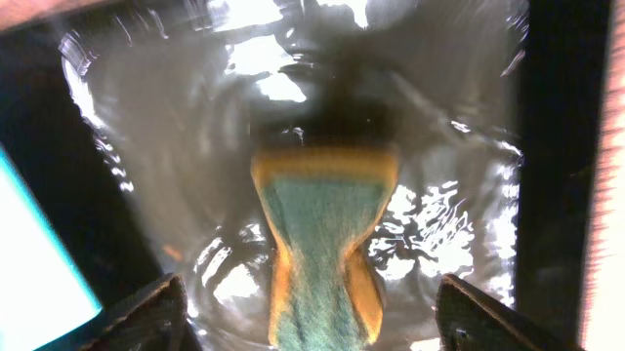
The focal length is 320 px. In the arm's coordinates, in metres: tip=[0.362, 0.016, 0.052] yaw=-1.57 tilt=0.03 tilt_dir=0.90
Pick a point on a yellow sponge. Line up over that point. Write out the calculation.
Yellow sponge: pixel (322, 243)
Going straight down, the gripper lands at: (311, 230)
Error right in the picture ≈ 0.005 m
Error up in the picture ≈ -0.006 m
Picture right, in the arm's axes = (cos(yaw), sin(yaw)) = (cos(-1.57), sin(-1.57)) = (0.001, -1.000)
Picture up, in the arm's axes = (-sin(yaw), cos(yaw)) = (1.000, 0.001)
Move = error right × picture right + error up × picture up = 0.005 × (0.001, -1.000) + (-0.006) × (1.000, 0.001) = (-0.006, -0.005) m
Goal = tip + move = (0.362, 0.016) + (-0.006, -0.005) = (0.356, 0.011) m
Length of the move = √((-0.006)² + (-0.005)²) = 0.008 m
Lined up to begin with (within 0.02 m)? 0.008 < 0.02, so yes
